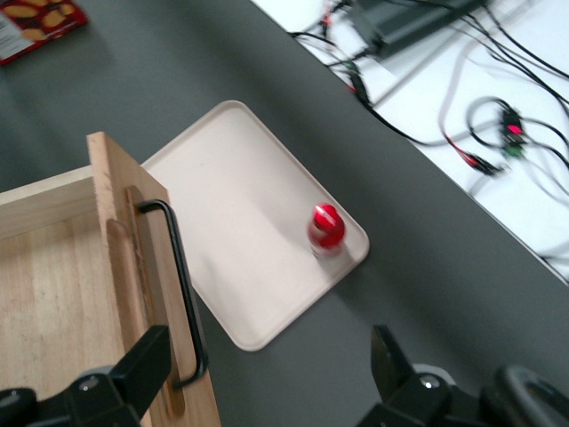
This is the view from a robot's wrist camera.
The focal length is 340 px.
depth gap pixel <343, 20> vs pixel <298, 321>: 0.13 metres
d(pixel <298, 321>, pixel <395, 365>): 0.45 metres
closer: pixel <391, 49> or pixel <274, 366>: Pixel <274, 366>
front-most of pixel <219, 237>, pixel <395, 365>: Pixel <395, 365>
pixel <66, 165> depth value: 0.65 metres
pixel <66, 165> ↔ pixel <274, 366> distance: 0.53 metres
